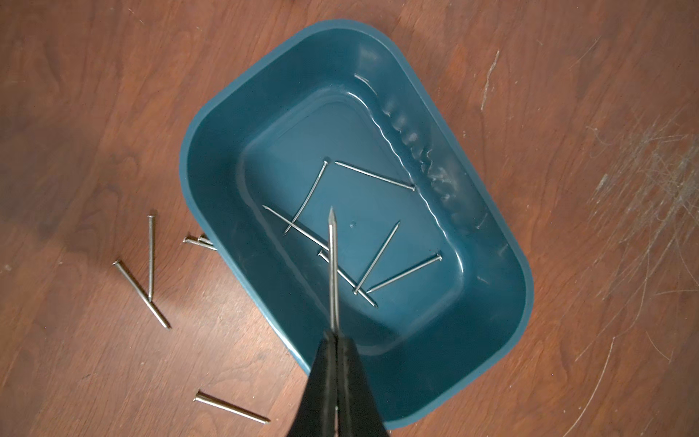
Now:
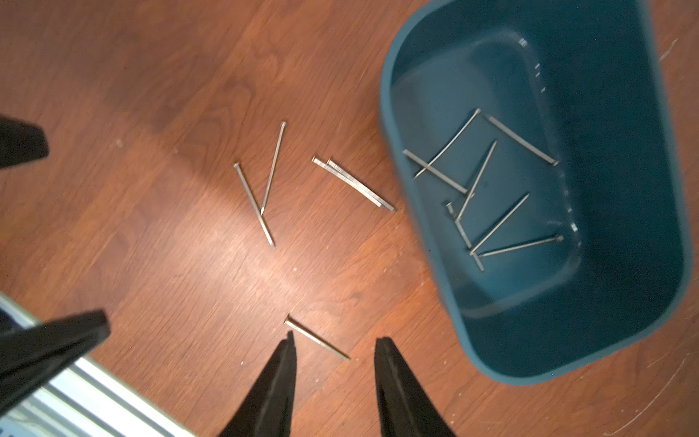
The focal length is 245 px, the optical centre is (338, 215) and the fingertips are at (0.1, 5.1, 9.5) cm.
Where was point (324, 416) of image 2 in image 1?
out of view
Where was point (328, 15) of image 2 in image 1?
[172, 110]
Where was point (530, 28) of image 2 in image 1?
[347, 80]
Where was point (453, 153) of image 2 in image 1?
[314, 204]
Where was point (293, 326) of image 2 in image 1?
[205, 401]
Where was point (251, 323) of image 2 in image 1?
[165, 407]
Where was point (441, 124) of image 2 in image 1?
[296, 181]
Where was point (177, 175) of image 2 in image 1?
[66, 284]
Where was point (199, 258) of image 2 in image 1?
[102, 356]
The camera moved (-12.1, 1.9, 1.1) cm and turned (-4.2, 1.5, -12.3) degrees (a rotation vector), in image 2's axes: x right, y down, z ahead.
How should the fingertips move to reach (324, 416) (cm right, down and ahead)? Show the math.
Match in image 1: out of view, so can't triangulate
Estimated depth ≈ 24.8 cm
Right of the camera ≈ -1.4 cm
Down from the camera ≈ 19.0 cm
From the fingertips = (right, down, depth) − fingertips = (-1.4, 19.0, 24.8) − (0.1, 5.1, 9.5) = (-1.5, 13.9, 15.3) cm
Between the fingers? no
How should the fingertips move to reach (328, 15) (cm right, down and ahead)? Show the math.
Match in image 1: (172, 110)
Lens distortion: small
Corrected for the turn = (172, 110) rotated by (4.2, -1.5, 12.3) degrees = (185, 50)
Disparity in x = 185 − 328 = -143 px
Pixels from centre = 185 − 338 = -153 px
Depth = (focal length × move right − pixels from centre × move ahead) / disparity = (245 × (-12.1) − (-153) × 1.1) / (-143) = (-2964.5 − (-168.3)) / (-143) = -2796.2 / (-143) = 19.6 cm
Right of the camera ≈ -0.7 cm
Down from the camera ≈ -14.9 cm
From the fingertips = (right, down, depth) − fingertips = (-0.7, -14.9, 19.6) − (0.1, 5.1, 9.5) = (-0.8, -20.0, 10.1) cm
Between the fingers? no
